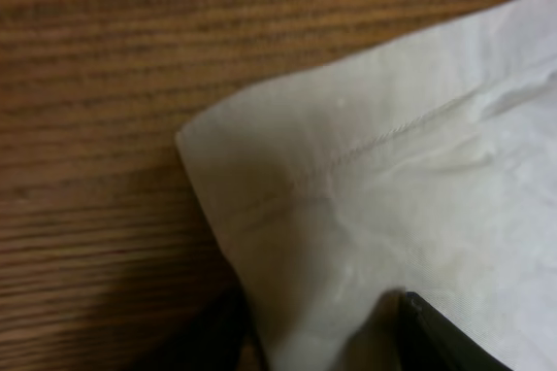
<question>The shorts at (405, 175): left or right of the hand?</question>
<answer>right</answer>
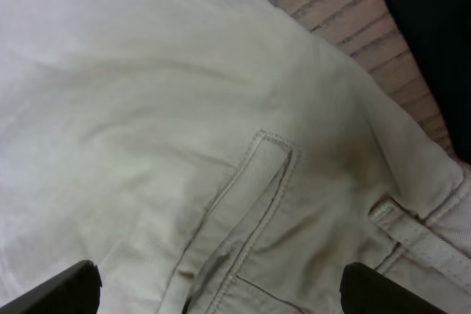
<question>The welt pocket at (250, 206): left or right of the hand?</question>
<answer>right</answer>
